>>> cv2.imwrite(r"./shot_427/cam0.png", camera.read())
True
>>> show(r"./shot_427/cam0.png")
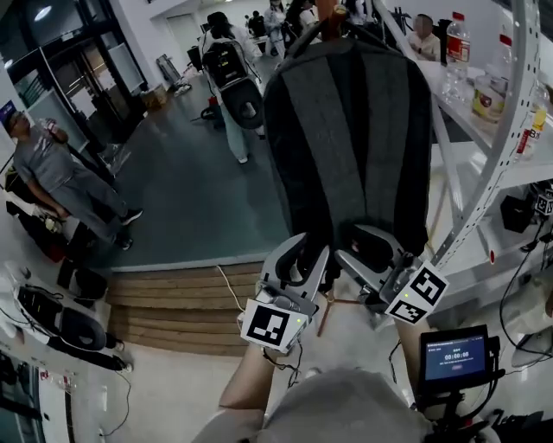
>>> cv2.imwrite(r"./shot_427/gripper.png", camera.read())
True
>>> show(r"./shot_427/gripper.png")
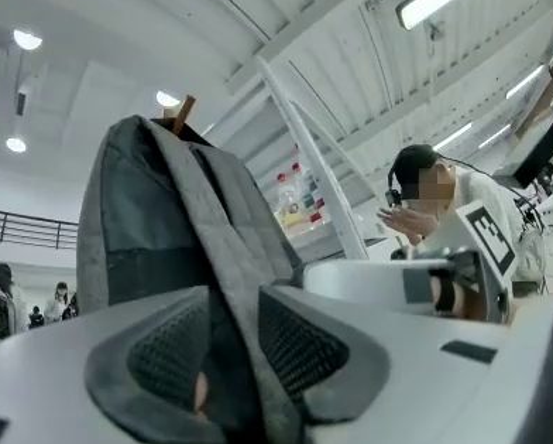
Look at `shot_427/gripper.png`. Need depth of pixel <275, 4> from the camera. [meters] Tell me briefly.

About 0.997 m from the camera.

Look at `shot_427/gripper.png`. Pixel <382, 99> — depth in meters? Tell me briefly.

The camera is 2.314 m from pixel <382, 99>.

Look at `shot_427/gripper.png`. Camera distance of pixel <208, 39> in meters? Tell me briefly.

Around 1.065 m.

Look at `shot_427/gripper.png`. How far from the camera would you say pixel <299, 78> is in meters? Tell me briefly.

I'd say 1.678 m.

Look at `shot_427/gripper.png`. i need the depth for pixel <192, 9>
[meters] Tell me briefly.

Looks like 0.837 m.

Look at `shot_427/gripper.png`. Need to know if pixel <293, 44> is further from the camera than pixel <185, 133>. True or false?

True.

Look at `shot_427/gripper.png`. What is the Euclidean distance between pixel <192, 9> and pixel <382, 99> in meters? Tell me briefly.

2.358 m

